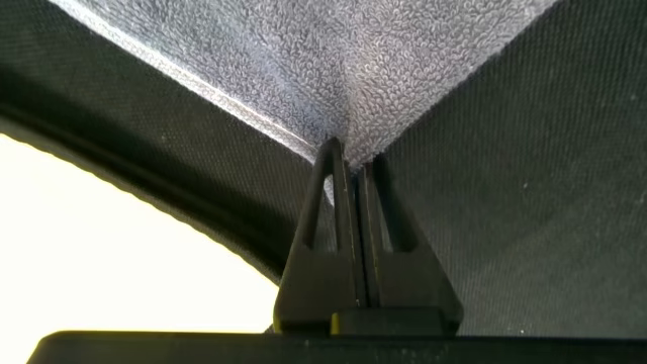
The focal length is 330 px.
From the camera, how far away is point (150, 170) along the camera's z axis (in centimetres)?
13.5

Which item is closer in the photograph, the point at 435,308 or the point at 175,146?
the point at 435,308

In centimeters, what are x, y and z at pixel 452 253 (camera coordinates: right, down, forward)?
(6.2, 3.4, 15.0)

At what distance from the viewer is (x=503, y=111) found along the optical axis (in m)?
0.119

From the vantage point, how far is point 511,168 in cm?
12.9

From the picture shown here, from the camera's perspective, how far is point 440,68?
117mm

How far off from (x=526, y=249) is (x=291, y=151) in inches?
4.46

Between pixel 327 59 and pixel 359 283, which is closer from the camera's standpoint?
pixel 359 283

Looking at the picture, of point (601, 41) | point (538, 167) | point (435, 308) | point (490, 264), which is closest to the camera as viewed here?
point (435, 308)

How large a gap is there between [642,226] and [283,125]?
0.155 metres

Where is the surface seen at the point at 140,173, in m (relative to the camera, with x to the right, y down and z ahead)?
(-0.072, -0.003, 0.132)

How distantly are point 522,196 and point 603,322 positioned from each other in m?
0.090

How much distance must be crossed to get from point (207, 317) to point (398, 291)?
0.399 feet

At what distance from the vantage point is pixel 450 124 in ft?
0.408

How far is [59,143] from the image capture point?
12.2cm

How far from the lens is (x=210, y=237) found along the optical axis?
13.4 cm

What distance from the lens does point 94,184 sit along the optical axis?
0.137 m

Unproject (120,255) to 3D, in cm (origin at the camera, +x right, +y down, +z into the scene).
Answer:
(-9.3, 3.5, 15.3)

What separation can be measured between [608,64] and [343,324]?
0.401 feet

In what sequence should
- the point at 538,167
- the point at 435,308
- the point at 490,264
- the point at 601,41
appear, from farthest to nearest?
the point at 490,264, the point at 538,167, the point at 601,41, the point at 435,308

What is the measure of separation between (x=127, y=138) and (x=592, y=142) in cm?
18.1

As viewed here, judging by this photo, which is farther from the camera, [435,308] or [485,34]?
[485,34]

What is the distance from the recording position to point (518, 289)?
156mm
